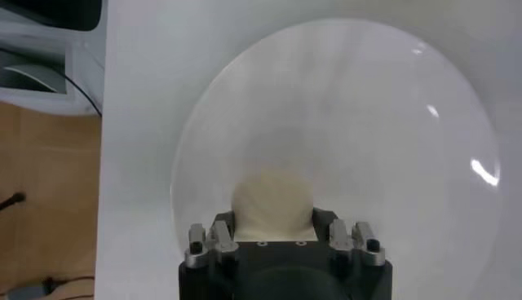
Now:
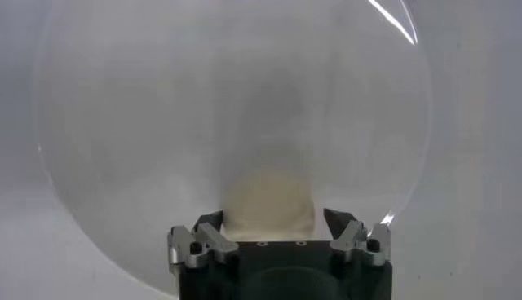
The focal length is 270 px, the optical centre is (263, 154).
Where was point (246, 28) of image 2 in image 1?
[342, 118]
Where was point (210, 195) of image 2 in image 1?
hidden
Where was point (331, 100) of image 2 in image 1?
[406, 185]
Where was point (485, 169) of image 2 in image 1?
out of view
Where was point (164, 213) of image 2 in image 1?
hidden
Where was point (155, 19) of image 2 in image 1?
[270, 107]
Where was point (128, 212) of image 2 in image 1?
hidden
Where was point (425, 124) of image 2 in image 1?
[492, 216]
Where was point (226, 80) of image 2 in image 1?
[318, 160]
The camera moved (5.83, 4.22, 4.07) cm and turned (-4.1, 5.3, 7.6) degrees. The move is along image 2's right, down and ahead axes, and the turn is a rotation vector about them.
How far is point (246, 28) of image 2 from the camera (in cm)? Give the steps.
Same point in image 1: (342, 118)
Lens distortion: small
Corrected for the turn = (342, 118) rotated by (4.1, -5.3, -7.6) degrees = (310, 91)
Disparity in x = 310 - 246 = 64 px
Pixels from centre = 310 - 263 = 47 px
Depth = (focal length × move right - pixels from centre × move ahead) / disparity = (270 × 5.83 - 47 × 4.07) / 64 = (1574.1 - 191.29) / 64 = 1382.81 / 64 = 21.6 cm
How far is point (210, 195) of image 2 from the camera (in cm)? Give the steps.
Same point in image 1: hidden, so can't triangulate
Depth ≈ 23.0 cm
